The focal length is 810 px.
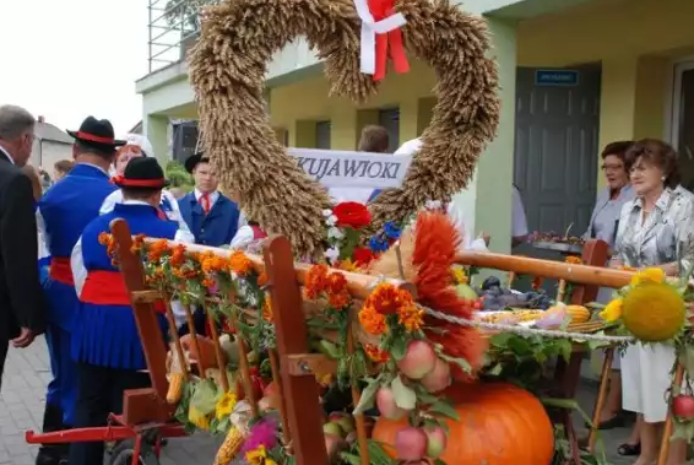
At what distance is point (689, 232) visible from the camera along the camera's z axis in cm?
418

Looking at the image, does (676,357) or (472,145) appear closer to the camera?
(676,357)

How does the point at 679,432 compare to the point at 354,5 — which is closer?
the point at 679,432

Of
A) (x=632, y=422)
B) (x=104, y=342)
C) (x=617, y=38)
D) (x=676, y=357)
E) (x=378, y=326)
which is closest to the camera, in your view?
(x=378, y=326)

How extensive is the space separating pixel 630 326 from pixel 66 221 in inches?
120

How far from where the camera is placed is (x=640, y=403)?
14.6 ft

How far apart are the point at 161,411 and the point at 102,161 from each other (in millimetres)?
1689

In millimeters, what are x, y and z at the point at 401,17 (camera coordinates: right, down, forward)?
(170, -670, 2541)

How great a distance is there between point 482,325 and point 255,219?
921 millimetres

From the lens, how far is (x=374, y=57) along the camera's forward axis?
100 inches

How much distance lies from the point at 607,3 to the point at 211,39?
5.04 metres

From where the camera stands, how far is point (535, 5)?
553 cm

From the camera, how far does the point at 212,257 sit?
2.51 m

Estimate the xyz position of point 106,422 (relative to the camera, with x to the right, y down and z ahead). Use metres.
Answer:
(-1.11, 0.88, 3.73)

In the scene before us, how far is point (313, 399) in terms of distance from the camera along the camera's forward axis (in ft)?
7.07

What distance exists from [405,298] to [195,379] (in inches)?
61.2

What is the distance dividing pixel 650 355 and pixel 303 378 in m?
2.63

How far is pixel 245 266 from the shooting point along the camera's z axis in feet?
7.52

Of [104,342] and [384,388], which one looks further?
[104,342]

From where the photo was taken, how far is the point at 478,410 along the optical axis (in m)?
2.20

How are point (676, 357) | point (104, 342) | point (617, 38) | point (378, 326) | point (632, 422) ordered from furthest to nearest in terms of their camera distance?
1. point (617, 38)
2. point (632, 422)
3. point (104, 342)
4. point (676, 357)
5. point (378, 326)

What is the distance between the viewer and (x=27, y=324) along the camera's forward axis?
152 inches

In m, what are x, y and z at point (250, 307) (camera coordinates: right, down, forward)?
(-0.30, 0.23, 2.54)
